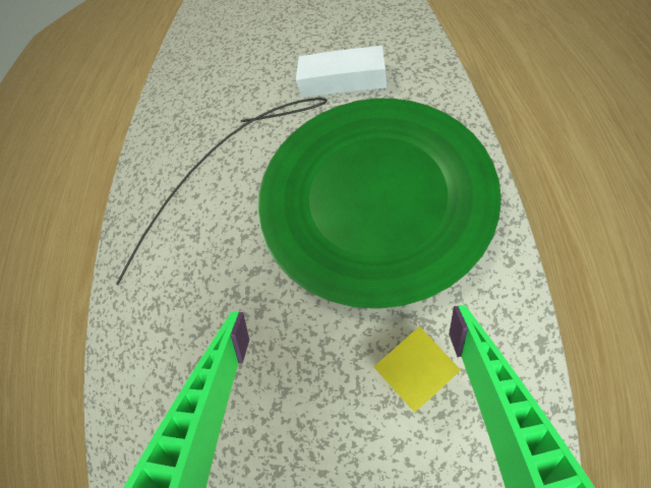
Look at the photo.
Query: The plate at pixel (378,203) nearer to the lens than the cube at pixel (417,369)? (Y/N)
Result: N
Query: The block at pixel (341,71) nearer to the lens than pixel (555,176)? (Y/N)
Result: Y
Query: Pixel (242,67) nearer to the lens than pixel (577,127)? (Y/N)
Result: Y
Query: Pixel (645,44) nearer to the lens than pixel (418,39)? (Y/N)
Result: N
